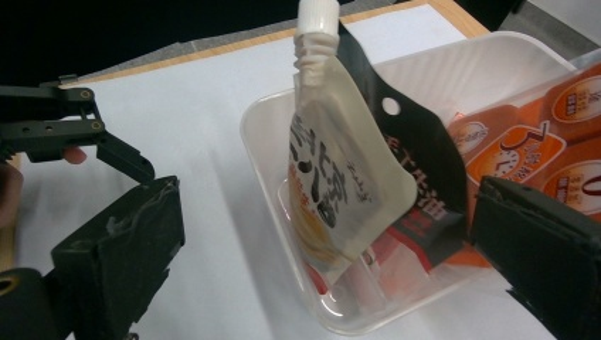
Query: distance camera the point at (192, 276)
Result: Approx. 9.0 inches.
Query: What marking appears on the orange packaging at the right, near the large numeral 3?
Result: A clock symbol
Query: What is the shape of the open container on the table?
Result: The container is rectangular with rounded corners.
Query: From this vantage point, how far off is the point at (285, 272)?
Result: Approx. 9.1 inches.
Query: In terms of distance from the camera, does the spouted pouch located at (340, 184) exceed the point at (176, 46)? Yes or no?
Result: No.
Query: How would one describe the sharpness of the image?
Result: The image is somewhat soft and blurry, so the fine details are not crisp.
